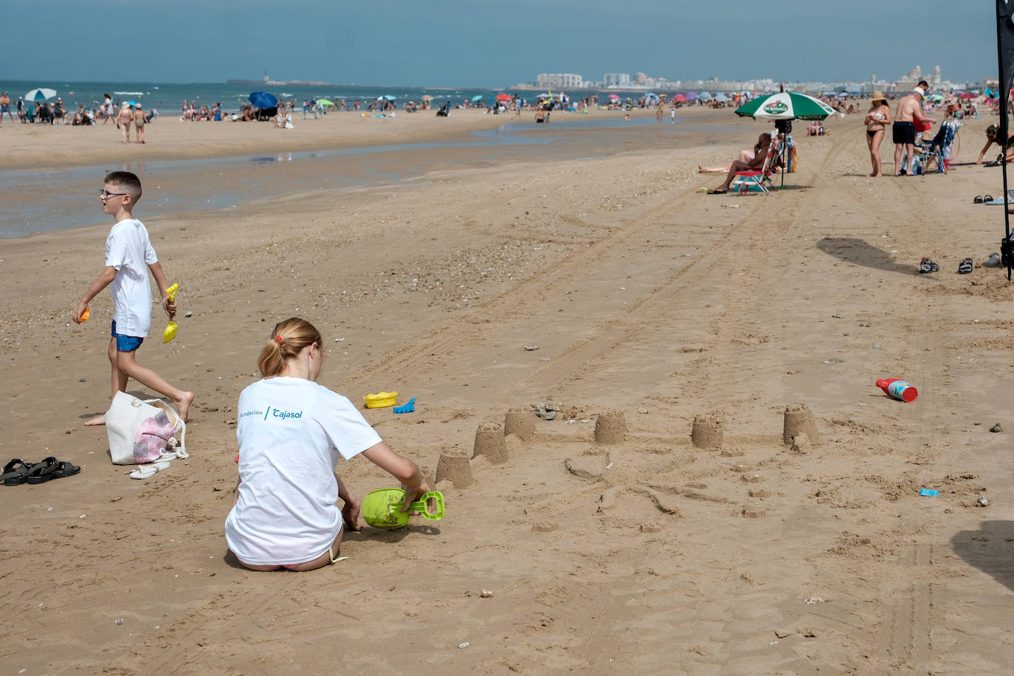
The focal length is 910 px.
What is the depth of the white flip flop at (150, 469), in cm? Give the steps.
Edges: (129, 473), (170, 466)
Actual span ≈ 26.1 cm
Span in pixels = √((170 − 129)² + (473 − 466)²) = 42 px
Distance from the camera = focal length × actual span / span in pixels = 910 × 26.1 / 42 = 565.5 cm
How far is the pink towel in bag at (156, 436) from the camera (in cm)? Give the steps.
Edges: (160, 409), (160, 458)
Actual span ≈ 31.8 cm
Span in pixels = 458 − 409 = 49 px
Distance from the camera = focal length × actual span / span in pixels = 910 × 31.8 / 49 = 590.6 cm
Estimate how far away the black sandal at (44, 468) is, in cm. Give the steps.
Edges: (27, 481), (61, 463)
Actual span ≈ 24.1 cm
Span in pixels = √((61 − 27)² + (481 − 463)²) = 38 px
Distance from the camera = focal length × actual span / span in pixels = 910 × 24.1 / 38 = 577.1 cm
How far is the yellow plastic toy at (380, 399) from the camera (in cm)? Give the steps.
Edges: (363, 399), (397, 395)
Actual span ≈ 25.5 cm
Span in pixels = √((397 − 363)² + (399 − 395)²) = 34 px
Distance from the camera = focal length × actual span / span in pixels = 910 × 25.5 / 34 = 682.5 cm
